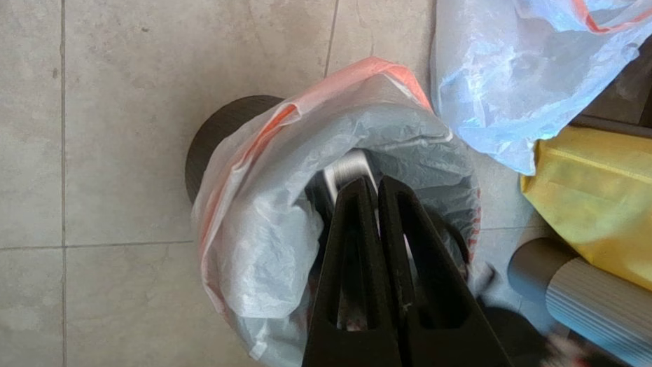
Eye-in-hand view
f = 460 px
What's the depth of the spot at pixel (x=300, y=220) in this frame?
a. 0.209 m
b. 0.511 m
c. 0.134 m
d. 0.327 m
d
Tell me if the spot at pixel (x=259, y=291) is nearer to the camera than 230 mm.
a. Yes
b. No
b
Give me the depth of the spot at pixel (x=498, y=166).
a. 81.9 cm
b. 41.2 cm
a
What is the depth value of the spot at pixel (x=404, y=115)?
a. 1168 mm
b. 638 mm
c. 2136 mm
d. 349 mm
d
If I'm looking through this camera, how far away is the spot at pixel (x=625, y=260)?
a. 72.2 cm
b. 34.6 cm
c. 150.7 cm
a
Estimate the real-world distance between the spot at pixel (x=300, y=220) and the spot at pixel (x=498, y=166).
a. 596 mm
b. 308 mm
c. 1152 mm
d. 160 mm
a
